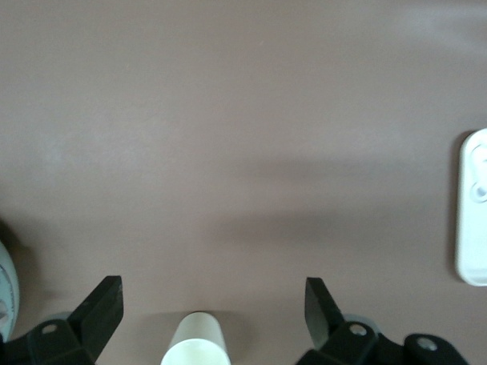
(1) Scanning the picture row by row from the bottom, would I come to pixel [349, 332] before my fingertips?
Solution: yes
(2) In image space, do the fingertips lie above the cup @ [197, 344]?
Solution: yes
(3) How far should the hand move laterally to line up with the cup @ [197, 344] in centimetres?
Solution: left: 3.0 cm
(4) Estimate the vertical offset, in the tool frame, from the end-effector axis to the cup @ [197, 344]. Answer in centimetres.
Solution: down: 13.9 cm
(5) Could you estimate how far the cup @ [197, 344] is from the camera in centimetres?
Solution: about 34.1 cm
